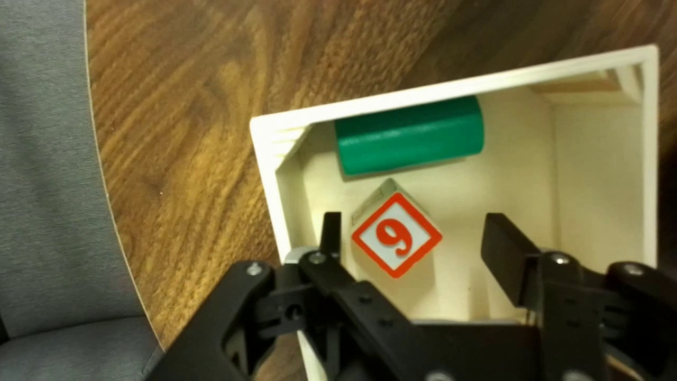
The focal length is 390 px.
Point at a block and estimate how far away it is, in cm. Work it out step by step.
Location: (395, 236)
Edges: (368, 255), (418, 205)
Span in the image = √((418 - 368)² + (255 - 205)²) = 71 px
Actual span ≈ 3.2 cm
Depth = focal length × actual span / span in the image = 390 × 3.2 / 71 = 17.6 cm
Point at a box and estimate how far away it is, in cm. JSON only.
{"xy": [560, 173], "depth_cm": 19.1}
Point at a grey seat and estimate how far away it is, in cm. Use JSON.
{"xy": [78, 329], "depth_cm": 90.3}
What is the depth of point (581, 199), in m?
0.180
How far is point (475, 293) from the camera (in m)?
0.209
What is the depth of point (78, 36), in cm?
77.2
